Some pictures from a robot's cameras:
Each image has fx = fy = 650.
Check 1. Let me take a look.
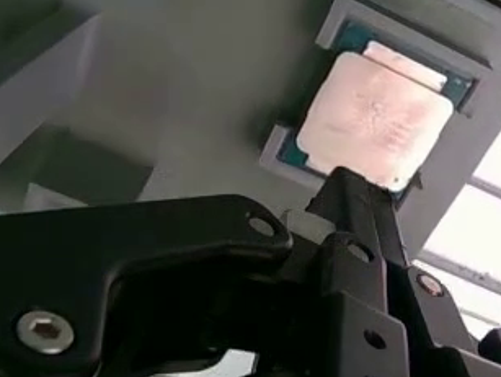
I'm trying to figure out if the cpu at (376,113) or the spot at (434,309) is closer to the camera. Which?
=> The spot at (434,309)
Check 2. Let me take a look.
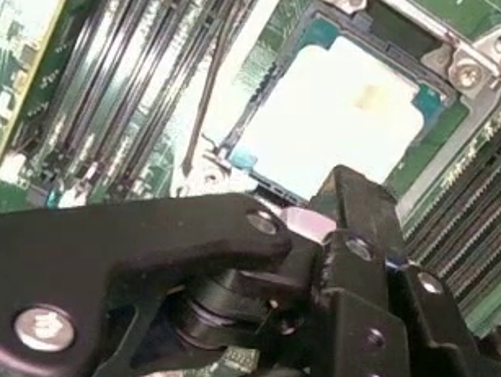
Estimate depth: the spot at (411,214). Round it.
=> About 21 centimetres
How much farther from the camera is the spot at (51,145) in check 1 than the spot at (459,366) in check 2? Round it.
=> 16 centimetres
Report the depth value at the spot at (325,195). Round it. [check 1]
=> About 16 centimetres
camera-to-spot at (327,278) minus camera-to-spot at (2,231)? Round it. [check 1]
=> About 2 centimetres
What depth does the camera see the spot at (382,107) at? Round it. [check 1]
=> About 21 centimetres
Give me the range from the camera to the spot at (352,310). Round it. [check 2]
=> About 9 centimetres
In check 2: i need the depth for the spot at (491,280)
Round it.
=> About 22 centimetres
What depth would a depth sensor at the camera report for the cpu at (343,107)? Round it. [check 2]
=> About 19 centimetres
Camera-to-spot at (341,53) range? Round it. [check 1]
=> About 21 centimetres
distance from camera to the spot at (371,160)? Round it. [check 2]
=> About 20 centimetres
